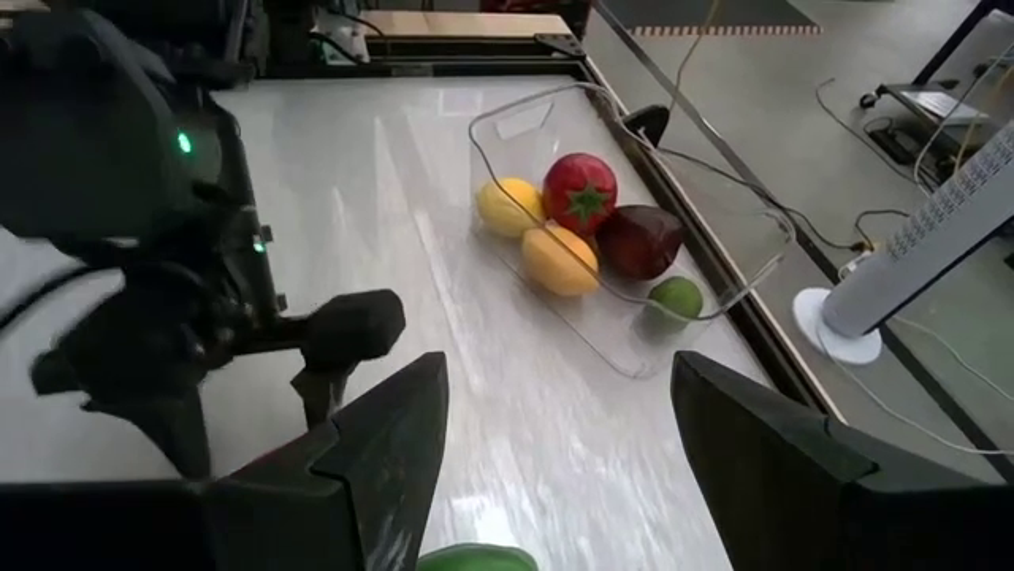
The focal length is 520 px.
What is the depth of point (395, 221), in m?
0.497
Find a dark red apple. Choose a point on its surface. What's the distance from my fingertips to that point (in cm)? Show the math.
Where the fingertips would meet: pixel (562, 376), depth ≈ 10.9 cm
Dark red apple: pixel (639, 237), depth ≈ 46.3 cm
Ahead = object depth − fingertip depth = 46.3 − 10.9 = 35.4 cm
Right of the fingertips ≈ 10.4 cm
Down from the fingertips ≈ -6.5 cm
Straight-line distance = √(ahead² + right² + down²) = √(35.4² + 10.4² + (-6.5)²) = 37.5 cm
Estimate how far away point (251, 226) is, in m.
0.255
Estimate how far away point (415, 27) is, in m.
0.719
